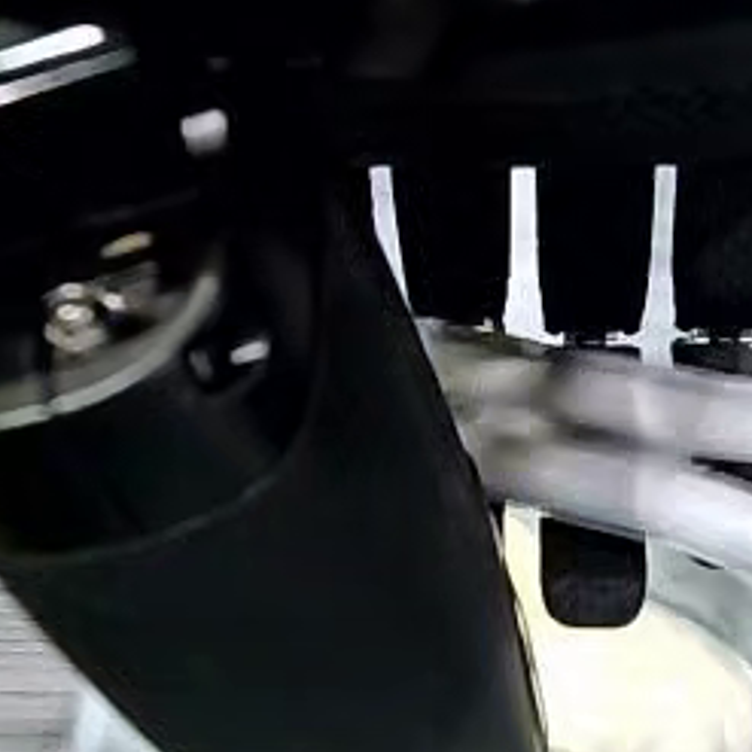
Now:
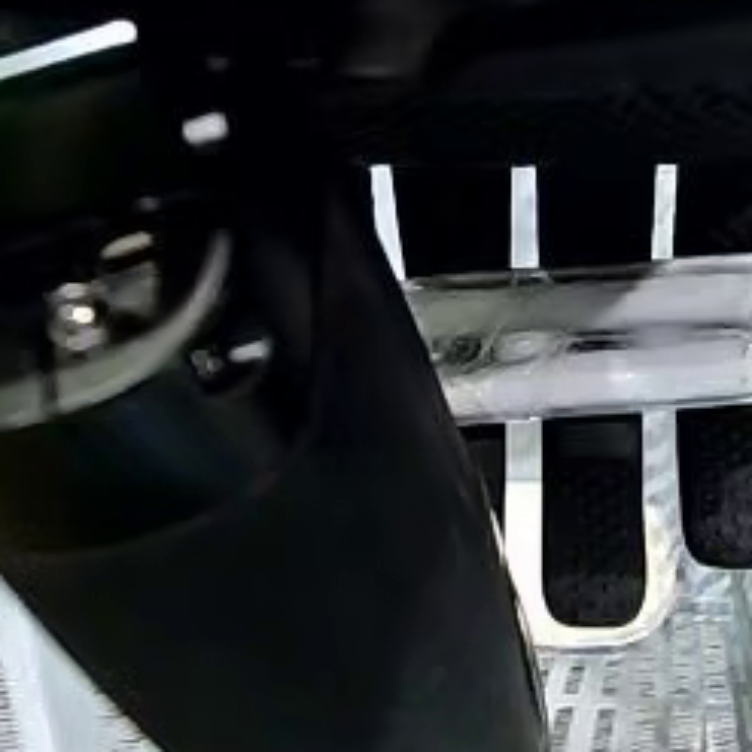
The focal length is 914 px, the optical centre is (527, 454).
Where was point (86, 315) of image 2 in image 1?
on the gripper
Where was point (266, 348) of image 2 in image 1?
on the gripper
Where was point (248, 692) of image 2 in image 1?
on the gripper
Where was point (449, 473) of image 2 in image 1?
on the gripper
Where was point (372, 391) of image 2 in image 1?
on the gripper
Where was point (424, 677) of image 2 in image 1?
on the gripper
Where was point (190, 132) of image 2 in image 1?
on the gripper
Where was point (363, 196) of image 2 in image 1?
on the gripper
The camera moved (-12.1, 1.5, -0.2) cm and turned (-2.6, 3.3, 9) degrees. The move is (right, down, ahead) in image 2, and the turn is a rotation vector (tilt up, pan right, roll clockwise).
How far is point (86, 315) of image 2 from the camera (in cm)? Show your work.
In image 1: it moves with the camera, so can't triangulate
Depth by eye ≈ 4.7 cm
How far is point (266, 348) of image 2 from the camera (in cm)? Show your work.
In image 1: it moves with the camera, so can't triangulate
Depth by eye ≈ 5.0 cm
